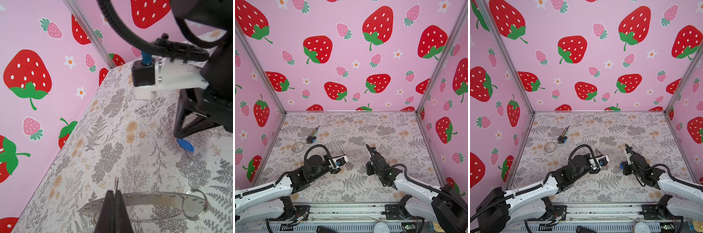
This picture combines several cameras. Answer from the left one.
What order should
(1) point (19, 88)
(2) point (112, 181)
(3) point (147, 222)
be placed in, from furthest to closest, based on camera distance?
(1) point (19, 88)
(2) point (112, 181)
(3) point (147, 222)

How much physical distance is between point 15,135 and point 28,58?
293 millimetres

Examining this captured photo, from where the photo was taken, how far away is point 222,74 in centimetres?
14.9

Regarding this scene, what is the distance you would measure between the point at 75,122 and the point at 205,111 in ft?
2.02

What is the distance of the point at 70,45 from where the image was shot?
66.5 centimetres

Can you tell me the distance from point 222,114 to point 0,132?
633 mm

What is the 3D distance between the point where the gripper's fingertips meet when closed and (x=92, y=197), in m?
0.29

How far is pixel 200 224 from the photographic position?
0.20 meters

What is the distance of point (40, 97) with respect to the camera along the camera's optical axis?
56.4 cm

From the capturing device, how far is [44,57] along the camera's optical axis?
58.0 centimetres

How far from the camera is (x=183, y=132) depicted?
228 millimetres

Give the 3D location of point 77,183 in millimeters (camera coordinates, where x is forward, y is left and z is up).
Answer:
(399, 122, -197)

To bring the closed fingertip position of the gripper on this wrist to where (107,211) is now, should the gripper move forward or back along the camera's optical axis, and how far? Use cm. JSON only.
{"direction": "back", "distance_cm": 2.1}

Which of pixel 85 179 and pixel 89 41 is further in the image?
pixel 89 41

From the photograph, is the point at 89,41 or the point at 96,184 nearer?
the point at 96,184

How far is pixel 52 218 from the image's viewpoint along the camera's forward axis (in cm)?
37.2

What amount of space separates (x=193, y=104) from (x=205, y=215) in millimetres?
166

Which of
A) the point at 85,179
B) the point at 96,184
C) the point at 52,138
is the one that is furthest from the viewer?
the point at 52,138

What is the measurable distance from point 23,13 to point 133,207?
29.06 inches

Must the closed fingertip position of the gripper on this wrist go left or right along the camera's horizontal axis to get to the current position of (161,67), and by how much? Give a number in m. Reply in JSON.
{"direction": "right", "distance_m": 0.061}

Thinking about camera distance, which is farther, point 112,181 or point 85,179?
point 85,179

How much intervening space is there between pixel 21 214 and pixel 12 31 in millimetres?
657

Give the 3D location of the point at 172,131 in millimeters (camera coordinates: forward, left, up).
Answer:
(319, -137, -36)

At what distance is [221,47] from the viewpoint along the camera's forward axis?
15.0cm

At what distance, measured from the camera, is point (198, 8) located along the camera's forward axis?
0.10 meters

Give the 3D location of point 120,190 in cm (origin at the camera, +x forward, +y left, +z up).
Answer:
(30.7, -0.8, -16.6)

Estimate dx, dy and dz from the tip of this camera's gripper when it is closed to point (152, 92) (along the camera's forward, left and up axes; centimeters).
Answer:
(9.5, -5.4, 8.6)
